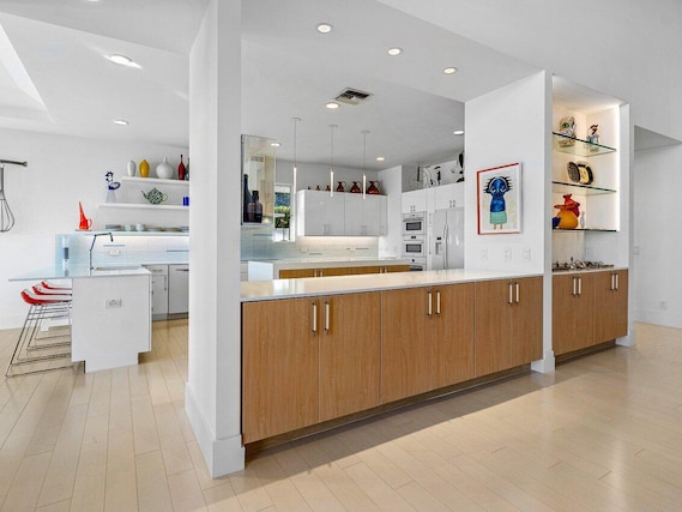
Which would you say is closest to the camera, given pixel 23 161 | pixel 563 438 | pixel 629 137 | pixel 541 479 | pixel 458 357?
pixel 541 479

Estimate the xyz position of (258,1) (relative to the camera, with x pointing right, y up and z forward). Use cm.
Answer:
(-48, 147, 219)

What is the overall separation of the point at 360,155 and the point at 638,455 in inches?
220

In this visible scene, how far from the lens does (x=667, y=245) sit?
5.11 m

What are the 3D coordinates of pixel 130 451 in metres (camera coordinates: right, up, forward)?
(-1.16, -1.08, 2.10)

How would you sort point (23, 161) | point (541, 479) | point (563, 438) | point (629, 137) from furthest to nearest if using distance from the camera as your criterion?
point (23, 161), point (629, 137), point (563, 438), point (541, 479)

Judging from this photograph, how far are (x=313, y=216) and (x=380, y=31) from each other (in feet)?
14.7

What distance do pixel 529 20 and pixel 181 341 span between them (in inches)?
188

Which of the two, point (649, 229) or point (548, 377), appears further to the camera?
point (649, 229)

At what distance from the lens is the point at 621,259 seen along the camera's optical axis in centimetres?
414

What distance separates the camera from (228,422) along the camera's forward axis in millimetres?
1921

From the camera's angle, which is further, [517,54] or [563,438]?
[517,54]

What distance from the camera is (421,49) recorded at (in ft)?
9.07

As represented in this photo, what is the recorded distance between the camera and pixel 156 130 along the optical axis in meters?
5.25

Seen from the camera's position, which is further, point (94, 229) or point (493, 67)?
point (94, 229)

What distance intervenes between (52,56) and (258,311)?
9.68ft

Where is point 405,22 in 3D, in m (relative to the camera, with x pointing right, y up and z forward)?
(0.42, 1.50, 2.42)

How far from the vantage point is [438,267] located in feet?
21.1

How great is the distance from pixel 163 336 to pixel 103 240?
213cm

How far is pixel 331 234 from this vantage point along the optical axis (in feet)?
23.1

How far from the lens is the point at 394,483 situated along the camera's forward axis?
5.91 feet

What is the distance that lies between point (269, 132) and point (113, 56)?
2406 mm

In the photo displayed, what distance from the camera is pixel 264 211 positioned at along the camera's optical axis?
3037 millimetres
